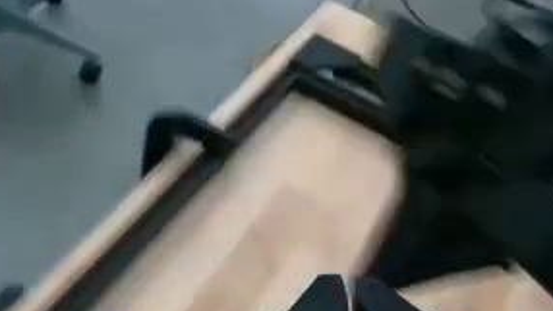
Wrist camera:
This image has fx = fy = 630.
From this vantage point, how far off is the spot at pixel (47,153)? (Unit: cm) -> Roughly 160.3 centimeters.
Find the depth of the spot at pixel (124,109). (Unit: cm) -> Roughly 175.5 centimeters.
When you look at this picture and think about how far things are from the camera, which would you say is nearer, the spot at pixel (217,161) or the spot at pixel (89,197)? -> The spot at pixel (217,161).
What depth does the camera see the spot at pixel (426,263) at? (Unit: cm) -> Roughly 29.4 centimeters.
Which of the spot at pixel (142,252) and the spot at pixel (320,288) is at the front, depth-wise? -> The spot at pixel (320,288).
